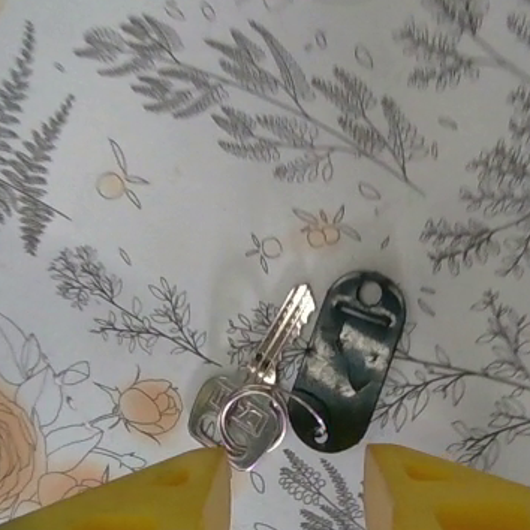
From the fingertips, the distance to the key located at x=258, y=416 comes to 7 centimeters.
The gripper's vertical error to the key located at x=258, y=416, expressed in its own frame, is 4 centimeters down.
